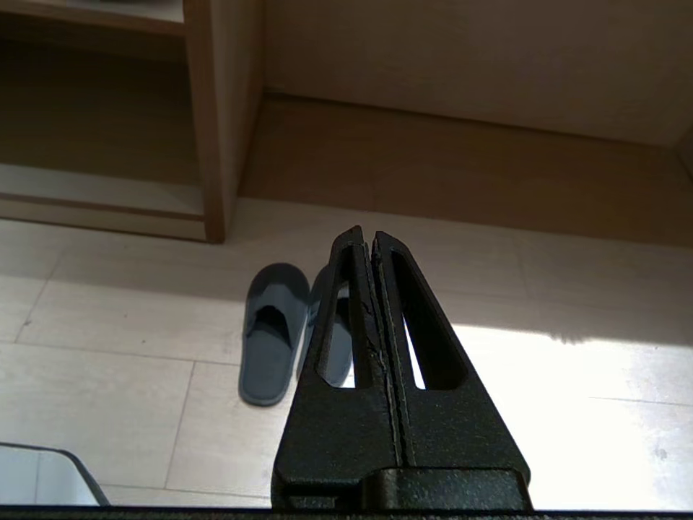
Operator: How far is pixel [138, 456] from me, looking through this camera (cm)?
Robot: I'd estimate 65.1 cm.
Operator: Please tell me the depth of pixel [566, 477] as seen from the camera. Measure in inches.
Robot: Depth: 28.6 in.
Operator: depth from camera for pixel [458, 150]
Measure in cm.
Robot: I'd estimate 118.3 cm.
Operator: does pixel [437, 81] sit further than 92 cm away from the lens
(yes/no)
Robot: Yes.
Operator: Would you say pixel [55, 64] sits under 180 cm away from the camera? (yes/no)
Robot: Yes.
